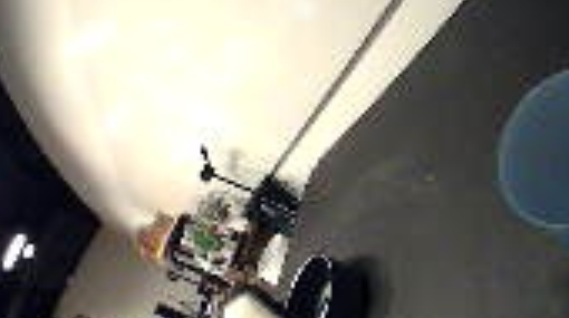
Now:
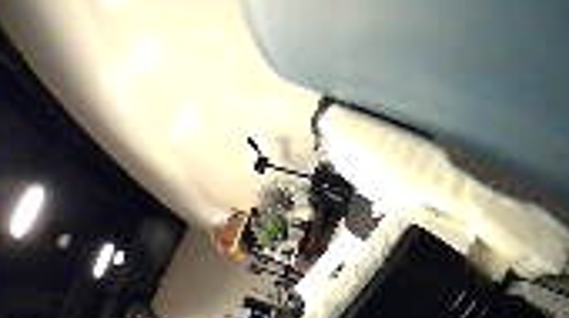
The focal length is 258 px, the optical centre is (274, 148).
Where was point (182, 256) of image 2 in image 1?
[93, 256]
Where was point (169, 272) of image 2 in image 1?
[77, 272]
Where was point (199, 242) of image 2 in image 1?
[112, 243]
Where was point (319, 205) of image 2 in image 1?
[254, 218]
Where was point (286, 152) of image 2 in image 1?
[233, 164]
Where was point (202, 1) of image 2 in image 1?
[195, 8]
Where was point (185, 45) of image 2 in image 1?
[161, 44]
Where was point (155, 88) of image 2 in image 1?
[111, 79]
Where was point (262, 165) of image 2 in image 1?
[208, 174]
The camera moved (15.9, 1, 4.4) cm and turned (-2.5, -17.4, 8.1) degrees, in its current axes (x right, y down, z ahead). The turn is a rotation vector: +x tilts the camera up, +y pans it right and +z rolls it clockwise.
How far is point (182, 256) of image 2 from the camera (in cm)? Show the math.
In image 1: (93, 256)
Lens distortion: too large to triangulate
Depth ≈ 557.4 cm
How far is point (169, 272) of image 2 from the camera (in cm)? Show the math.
In image 1: (77, 272)
Lens distortion: too large to triangulate
Depth ≈ 540.6 cm
